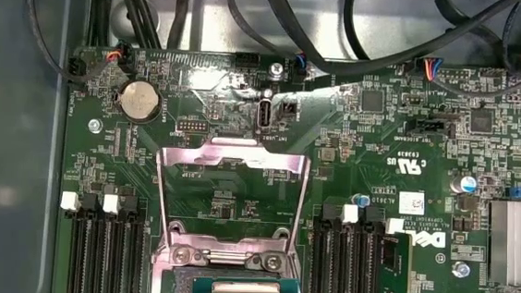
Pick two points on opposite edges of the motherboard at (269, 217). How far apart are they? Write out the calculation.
Physical span ≈ 22.0 cm
Edges: (62, 208), (511, 228)
Span in the image = sqrt((511 - 62)^2 + (228 - 208)^2) = 449 px
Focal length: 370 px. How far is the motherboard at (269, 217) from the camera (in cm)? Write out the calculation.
Depth = focal length * physical span / span in the image = 370 * 22.0 / 449 = 18.1 cm
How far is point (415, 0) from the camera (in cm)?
21.1
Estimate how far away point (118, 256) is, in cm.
18.8
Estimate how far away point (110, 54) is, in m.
0.176
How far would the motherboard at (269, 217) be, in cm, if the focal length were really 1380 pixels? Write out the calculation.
Depth = focal length * physical span / span in the image = 1380 * 22.0 / 449 = 67.6 cm
